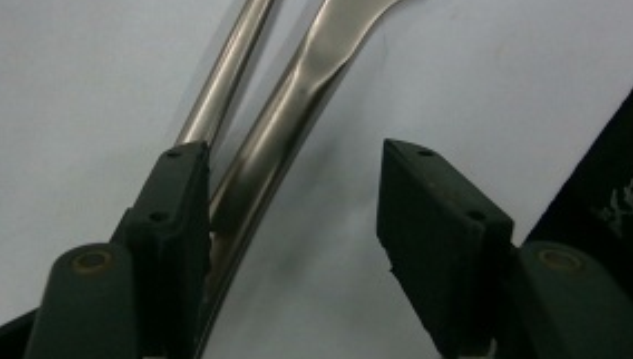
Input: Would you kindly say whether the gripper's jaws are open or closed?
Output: The gripper's jaws are open, with a clear gap between them.
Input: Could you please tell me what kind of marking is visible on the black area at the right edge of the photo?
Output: It has a patch of pale, irregular, scuff-like marks.
Input: Report the depth value at the point seen at [264, 1]. [inches] No need to be exact.
Output: 4 inches
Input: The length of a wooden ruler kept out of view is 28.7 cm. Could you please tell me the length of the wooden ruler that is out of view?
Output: The wooden ruler is 28.7 cm long.
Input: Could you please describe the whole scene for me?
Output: Two dark gripper fingers reach in from the bottom of the photo over a plain, pale surface. Two long, shiny metal objects that look like utensils lie diagonally near the left finger, and a black area is visible at the right edge.
Input: Depth comparison between the surface at [482, 337] and the surface at [241, 337]: which is farther?
Output: the surface at [241, 337]
Input: which is deeper the point seen at [364, 12] or the surface at [431, 319]
Output: the point seen at [364, 12]
Input: How far does the camera sit from the surface at [313, 117] in inches? No need to be exact.
Output: 5 inches
